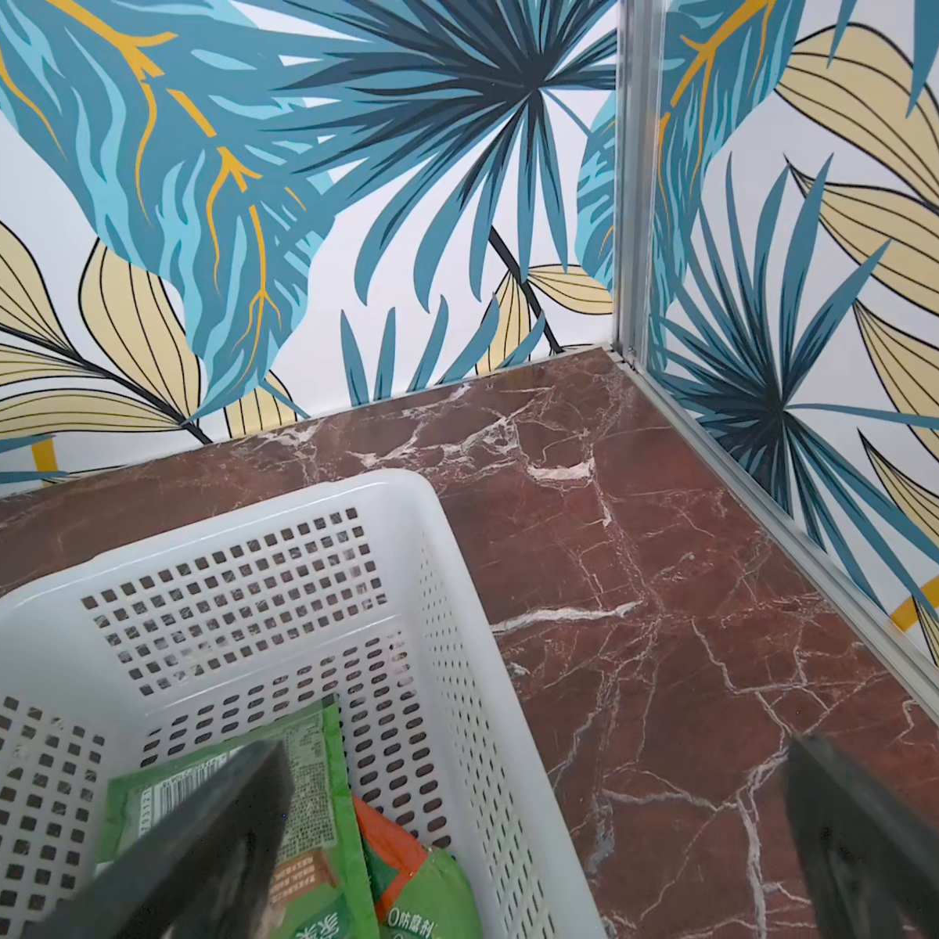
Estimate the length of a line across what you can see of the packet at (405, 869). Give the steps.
Real size ~ 4.4 cm
Edges: (370, 877), (455, 860)
Size in pixels = sqrt((455 - 370)**2 + (877 - 860)**2) = 87 px
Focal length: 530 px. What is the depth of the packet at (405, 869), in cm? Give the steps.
Depth = focal length * real size / size in pixels = 530 * 4.4 / 87 = 26.8 cm
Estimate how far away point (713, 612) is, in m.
0.386
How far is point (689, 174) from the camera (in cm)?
52.6
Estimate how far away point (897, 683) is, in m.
0.338
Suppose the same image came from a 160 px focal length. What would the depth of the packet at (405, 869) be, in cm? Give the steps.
Depth = focal length * real size / size in pixels = 160 * 4.4 / 87 = 8.1 cm
